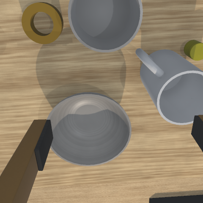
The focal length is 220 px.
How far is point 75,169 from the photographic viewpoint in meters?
0.447

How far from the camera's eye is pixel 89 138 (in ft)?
1.321

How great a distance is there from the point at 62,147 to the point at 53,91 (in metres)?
0.098

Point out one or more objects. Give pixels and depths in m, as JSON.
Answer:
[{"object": "cylinder", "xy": [195, 50], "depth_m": 0.318}, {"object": "bowl", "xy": [89, 129], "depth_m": 0.399}, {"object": "mug", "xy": [105, 23], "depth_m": 0.317}]

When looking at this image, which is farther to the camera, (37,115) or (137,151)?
(137,151)

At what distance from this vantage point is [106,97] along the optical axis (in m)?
0.320

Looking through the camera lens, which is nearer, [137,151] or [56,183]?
[137,151]

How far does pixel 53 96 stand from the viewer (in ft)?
1.220

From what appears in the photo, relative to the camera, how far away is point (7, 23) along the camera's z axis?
0.317 metres

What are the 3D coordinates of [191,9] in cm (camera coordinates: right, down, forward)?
(13.2, -13.6, 31.7)

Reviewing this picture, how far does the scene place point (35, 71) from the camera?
351 mm

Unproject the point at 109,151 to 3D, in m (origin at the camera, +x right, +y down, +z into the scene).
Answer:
(0.015, 0.089, 0.384)

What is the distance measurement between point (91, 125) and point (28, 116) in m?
0.116

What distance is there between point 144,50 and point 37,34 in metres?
0.164

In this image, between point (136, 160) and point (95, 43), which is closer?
point (95, 43)

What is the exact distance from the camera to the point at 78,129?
0.398 meters

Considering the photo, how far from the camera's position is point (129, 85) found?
36.7cm

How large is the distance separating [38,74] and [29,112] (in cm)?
7.6
